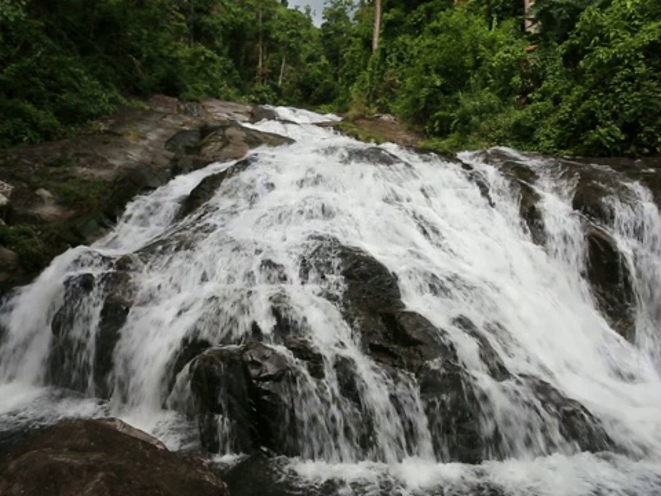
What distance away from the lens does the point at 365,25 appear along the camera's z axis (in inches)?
1180

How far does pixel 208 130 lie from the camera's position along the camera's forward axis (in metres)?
14.8

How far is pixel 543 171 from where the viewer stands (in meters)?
9.76

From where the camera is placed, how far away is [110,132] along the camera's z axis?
13.3 meters

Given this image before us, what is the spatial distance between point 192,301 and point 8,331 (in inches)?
123

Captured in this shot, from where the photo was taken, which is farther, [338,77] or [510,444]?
[338,77]

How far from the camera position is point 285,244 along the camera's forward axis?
7.72 meters

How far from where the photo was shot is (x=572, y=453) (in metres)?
5.02

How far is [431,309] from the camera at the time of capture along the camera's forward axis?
21.5 ft

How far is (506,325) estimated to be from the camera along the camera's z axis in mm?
6679

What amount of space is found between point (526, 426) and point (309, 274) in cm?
348

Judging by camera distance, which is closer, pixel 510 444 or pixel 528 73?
pixel 510 444

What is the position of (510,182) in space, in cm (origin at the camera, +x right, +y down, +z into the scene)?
(366, -133, 960)

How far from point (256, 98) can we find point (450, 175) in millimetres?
28738

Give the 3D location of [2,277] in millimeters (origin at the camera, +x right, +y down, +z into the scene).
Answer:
(-5160, 467, 8139)

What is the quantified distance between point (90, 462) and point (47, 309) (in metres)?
4.89

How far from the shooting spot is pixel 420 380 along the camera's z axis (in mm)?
5383

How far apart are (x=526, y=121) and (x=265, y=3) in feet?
128

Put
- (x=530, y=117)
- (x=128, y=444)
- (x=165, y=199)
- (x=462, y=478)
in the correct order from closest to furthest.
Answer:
(x=128, y=444) → (x=462, y=478) → (x=165, y=199) → (x=530, y=117)

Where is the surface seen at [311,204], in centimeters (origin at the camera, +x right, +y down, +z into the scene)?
(-33, -80, 904)

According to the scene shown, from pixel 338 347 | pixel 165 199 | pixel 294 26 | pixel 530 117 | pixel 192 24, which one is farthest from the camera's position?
pixel 294 26

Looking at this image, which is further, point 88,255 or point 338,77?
point 338,77

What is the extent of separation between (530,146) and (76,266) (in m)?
10.6
